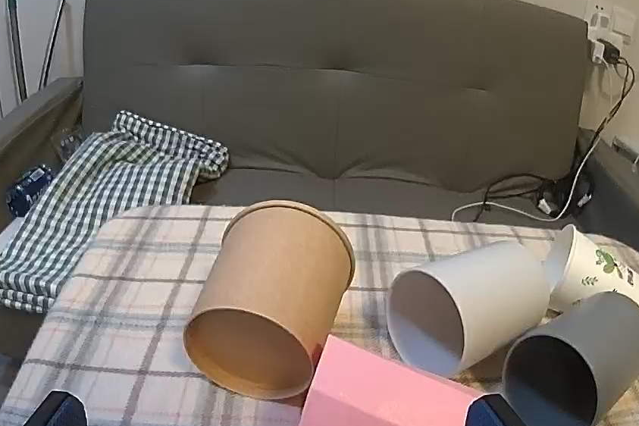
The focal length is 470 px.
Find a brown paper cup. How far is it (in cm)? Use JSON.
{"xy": [263, 315], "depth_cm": 22.1}
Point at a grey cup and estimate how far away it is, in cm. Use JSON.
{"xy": [571, 367], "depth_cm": 26.6}
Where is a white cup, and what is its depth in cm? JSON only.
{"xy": [482, 284], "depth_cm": 25.4}
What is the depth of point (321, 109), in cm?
94.4
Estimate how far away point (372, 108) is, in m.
0.931
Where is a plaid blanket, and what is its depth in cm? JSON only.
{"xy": [170, 164], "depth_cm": 82.0}
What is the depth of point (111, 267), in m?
0.359
